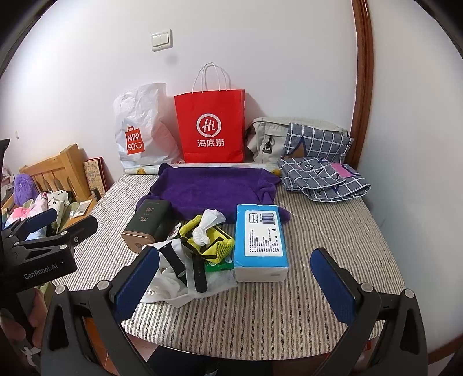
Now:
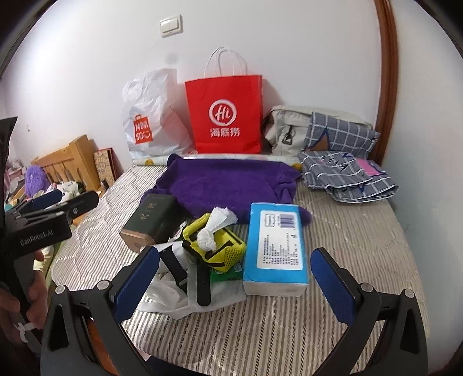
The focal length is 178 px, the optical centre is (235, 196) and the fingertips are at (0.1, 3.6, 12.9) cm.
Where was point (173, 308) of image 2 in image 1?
[174, 296]
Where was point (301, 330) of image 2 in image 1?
[288, 310]
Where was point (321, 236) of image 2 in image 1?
[299, 231]
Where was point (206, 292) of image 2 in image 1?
[203, 281]
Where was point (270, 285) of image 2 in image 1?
[257, 269]
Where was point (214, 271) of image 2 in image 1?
[208, 263]
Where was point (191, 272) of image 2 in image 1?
[188, 265]
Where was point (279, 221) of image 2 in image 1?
[261, 218]
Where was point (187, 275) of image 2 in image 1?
[185, 268]
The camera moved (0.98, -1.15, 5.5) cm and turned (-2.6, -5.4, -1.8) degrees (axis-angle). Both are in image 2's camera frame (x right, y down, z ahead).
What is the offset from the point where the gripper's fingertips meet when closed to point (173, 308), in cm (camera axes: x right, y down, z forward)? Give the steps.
Match in image 1: (174, 296)
Lens distortion: too large to triangulate
Depth: about 21.4 cm
Right of the camera: about -9.1 cm
Down from the camera: about 16.5 cm
From the fingertips = (right, down, depth) - fingertips = (-9.1, 16.5, 21.4) - (0.1, 3.6, 12.9) = (-9.2, 12.9, 8.5) cm
Would closing now pinch that exact spot? no
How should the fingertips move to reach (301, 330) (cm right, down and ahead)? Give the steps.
Match in image 1: (288, 310)
Lens distortion: too large to triangulate
Depth: about 19.5 cm
Right of the camera: about 9.8 cm
Down from the camera: about 19.8 cm
From the fingertips = (right, down, depth) - fingertips = (9.8, 19.8, 19.5) - (0.1, 3.6, 12.9) = (9.7, 16.2, 6.6) cm
Would closing now pinch that exact spot? no
